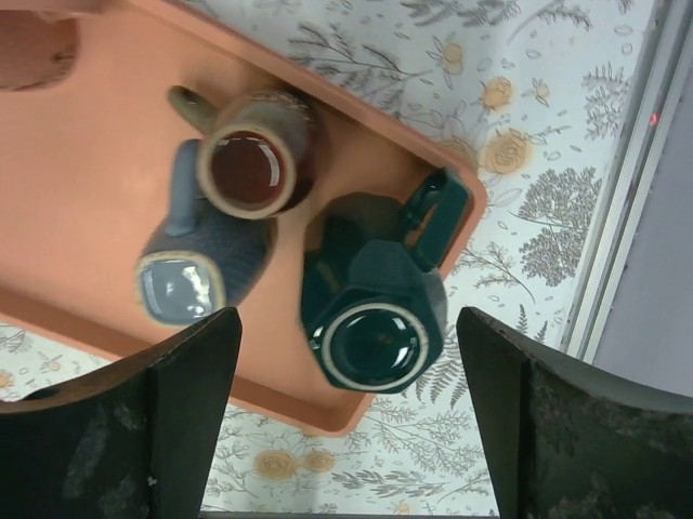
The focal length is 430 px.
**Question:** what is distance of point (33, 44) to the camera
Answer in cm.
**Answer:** Approximately 20.5 centimeters.

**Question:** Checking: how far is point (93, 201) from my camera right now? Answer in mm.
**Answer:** It's roughly 275 millimeters from the lens.

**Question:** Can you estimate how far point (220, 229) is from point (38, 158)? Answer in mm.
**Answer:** It comes to 146 millimeters.

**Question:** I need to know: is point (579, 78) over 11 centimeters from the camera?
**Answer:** yes

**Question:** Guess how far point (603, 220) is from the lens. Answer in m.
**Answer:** Looks like 0.306 meters.

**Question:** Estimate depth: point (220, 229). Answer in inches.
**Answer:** Point (220, 229) sits about 8.5 inches away.

